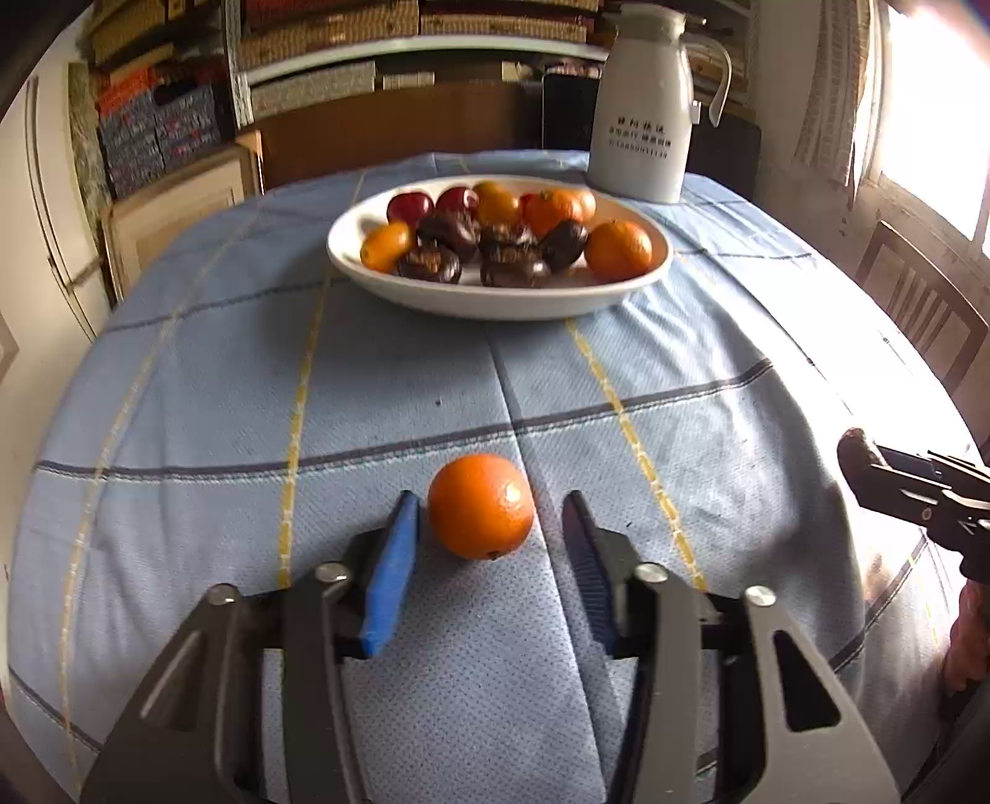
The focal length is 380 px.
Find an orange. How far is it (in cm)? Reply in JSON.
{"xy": [479, 503], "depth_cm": 11.5}
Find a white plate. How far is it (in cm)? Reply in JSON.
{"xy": [575, 294], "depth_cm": 17.7}
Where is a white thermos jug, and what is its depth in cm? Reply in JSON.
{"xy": [648, 110], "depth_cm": 33.2}
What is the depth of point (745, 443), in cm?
16.6
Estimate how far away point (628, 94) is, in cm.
32.9
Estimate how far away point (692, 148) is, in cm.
97.7
